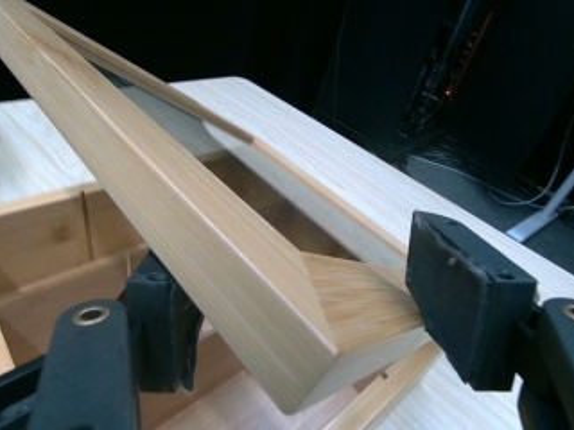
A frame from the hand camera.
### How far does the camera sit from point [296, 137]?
About 56.2 cm.

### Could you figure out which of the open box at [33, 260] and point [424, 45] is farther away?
Point [424, 45], I'd say.

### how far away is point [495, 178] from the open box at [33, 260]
roughly 206.3 cm

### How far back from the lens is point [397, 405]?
Roughly 26.7 cm.

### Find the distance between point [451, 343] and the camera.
Close to 8.1 cm.

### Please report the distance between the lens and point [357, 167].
Its depth is about 52.6 cm.

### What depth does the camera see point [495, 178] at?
That's 193.0 cm.

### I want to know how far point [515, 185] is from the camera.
The depth is 196.3 cm.

